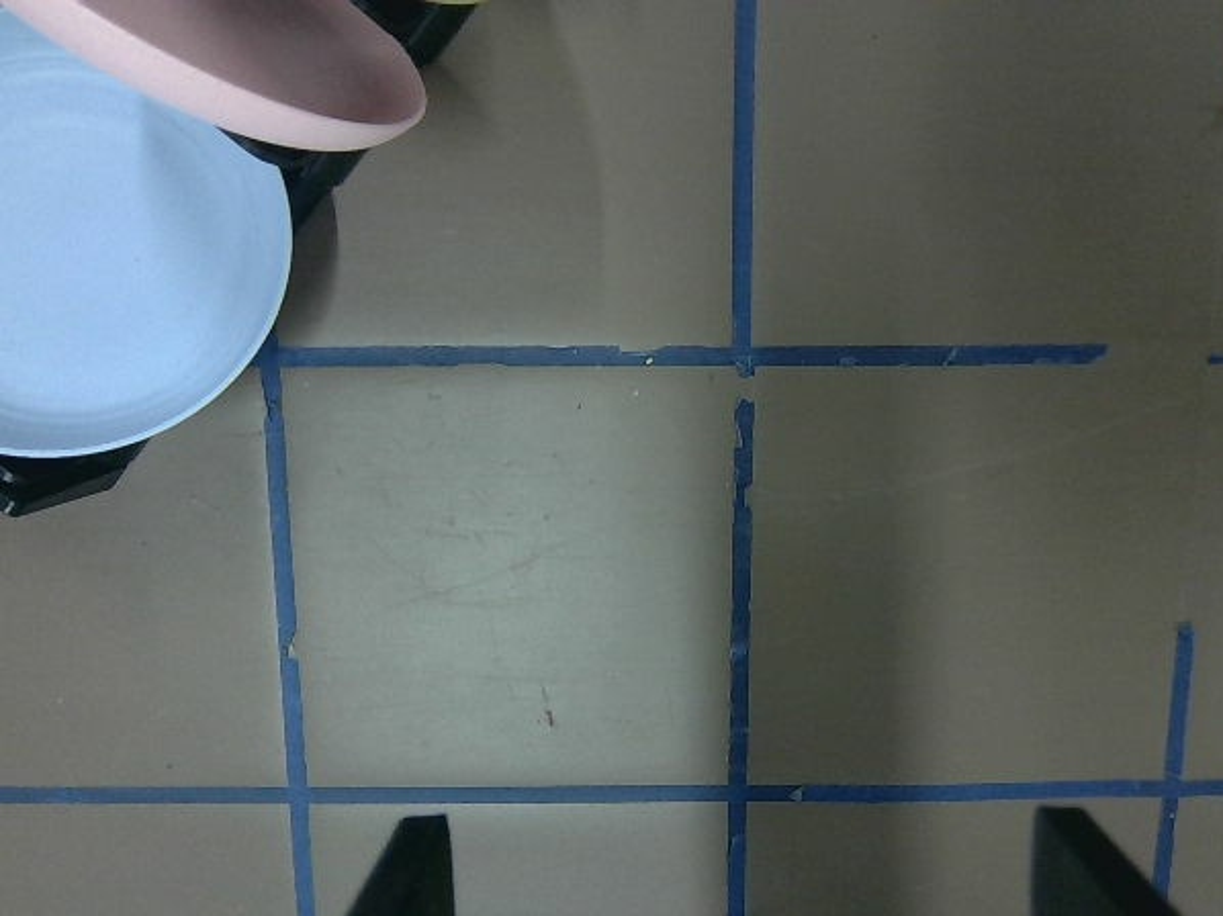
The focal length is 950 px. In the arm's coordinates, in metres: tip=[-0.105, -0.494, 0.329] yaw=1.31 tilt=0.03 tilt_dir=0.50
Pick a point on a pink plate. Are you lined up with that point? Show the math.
Pink plate: at (293, 72)
Spot straight below the gripper: (676, 518)
Gap right in the picture: about -0.146 m
Gap up in the picture: about 0.196 m
Picture right, in the arm's axes = (cos(yaw), sin(yaw)) = (cos(1.31), sin(1.31)) = (0.258, 0.966)
Picture up, in the arm's axes = (-sin(yaw), cos(yaw)) = (-0.966, 0.258)
Move = gap right * picture right + gap up * picture up = -0.146 * (0.258, 0.966) + 0.196 * (-0.966, 0.258) = (-0.227, -0.090) m
New position = tip + move = (-0.105, -0.494) + (-0.227, -0.090) = (-0.332, -0.584) m
Length of the move = sqrt((-0.227)^2 + (-0.090)^2) = 0.244 m
Lined up (within 0.02 m)? 0.244 >= 0.02, so no
